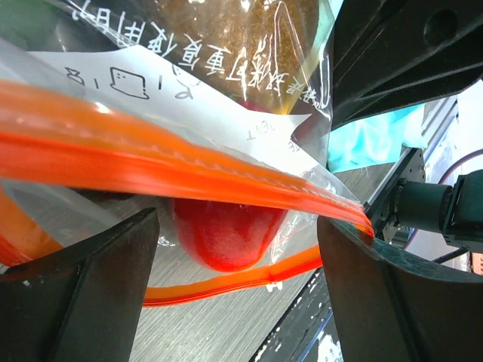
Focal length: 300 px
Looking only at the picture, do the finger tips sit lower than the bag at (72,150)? yes
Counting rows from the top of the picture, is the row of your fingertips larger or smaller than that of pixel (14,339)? smaller
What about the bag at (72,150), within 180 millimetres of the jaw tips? yes
